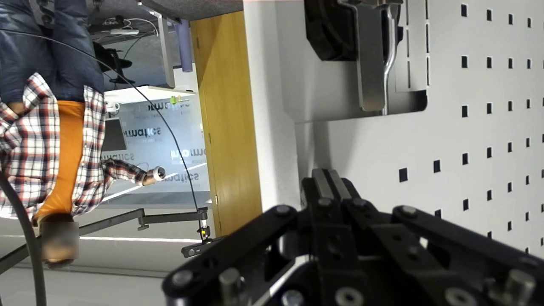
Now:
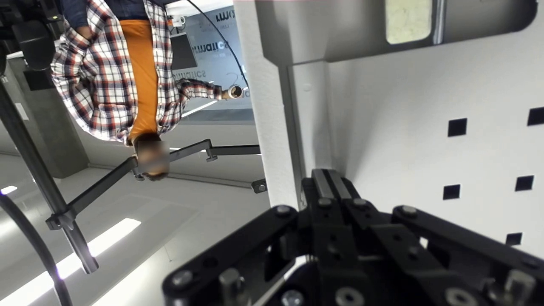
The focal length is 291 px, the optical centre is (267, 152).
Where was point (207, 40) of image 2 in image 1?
[139, 125]
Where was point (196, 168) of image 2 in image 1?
[107, 257]
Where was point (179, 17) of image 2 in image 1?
[114, 104]
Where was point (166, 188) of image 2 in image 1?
[68, 284]
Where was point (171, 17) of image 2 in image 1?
[107, 103]
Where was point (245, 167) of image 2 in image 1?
[168, 254]
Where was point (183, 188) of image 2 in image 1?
[91, 282]
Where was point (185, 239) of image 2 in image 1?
out of view
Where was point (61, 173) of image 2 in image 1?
out of view
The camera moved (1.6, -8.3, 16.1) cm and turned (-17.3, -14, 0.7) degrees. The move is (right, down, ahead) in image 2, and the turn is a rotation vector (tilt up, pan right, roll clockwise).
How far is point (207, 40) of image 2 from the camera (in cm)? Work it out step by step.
In image 1: (139, 125)
Lens distortion: small
Corrected for the turn = (139, 125) rotated by (17.3, 14, -0.7) degrees = (210, 37)
Disparity in x = 210 - 207 = 3 px, too small to triangulate
Depth by eye ≈ 346.6 cm
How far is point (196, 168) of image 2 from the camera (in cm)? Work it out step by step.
In image 1: (107, 257)
Lens distortion: small
Corrected for the turn = (107, 257) rotated by (17.3, 14, -0.7) degrees = (197, 161)
Disparity in y = 161 - 168 = -7 px, too small to triangulate
Depth by eye ≈ 448.2 cm
